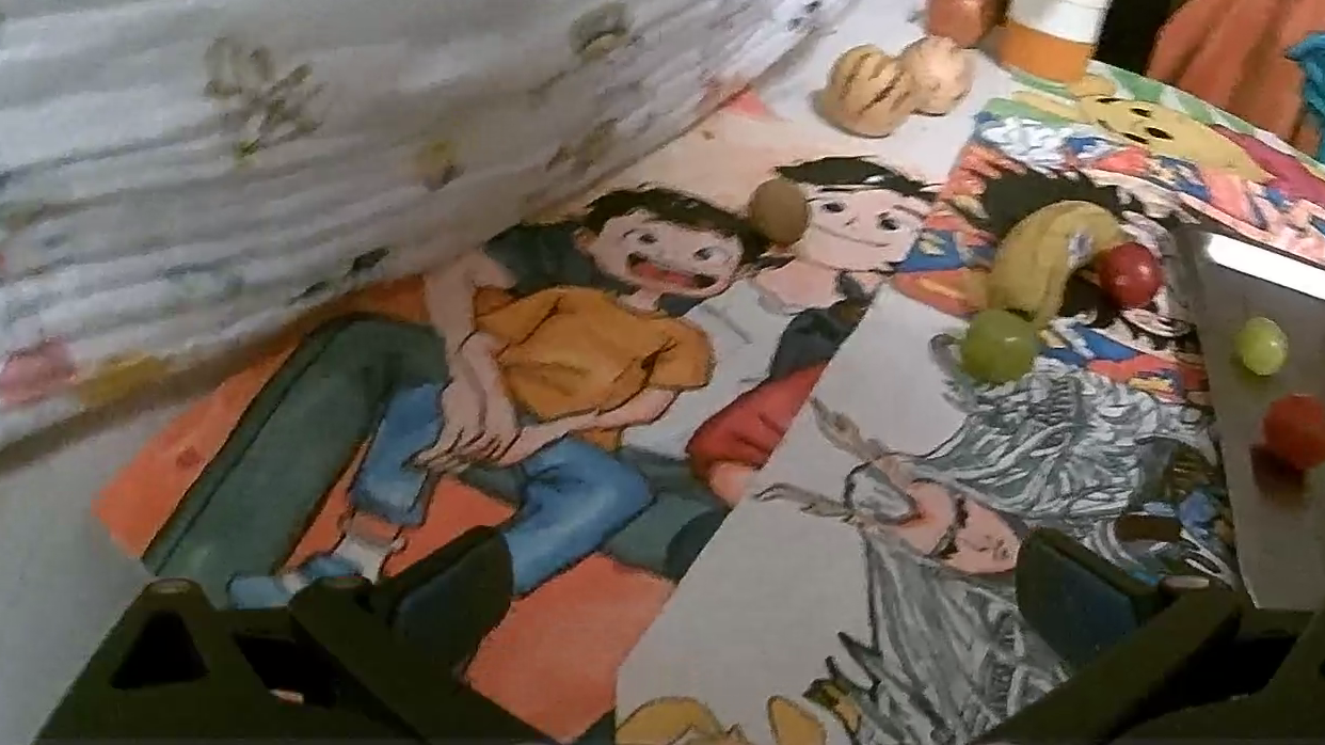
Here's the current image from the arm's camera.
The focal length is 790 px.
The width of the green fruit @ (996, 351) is 3 centimetres.
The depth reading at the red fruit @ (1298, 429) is 25 centimetres.
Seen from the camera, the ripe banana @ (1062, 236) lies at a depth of 31 centimetres.
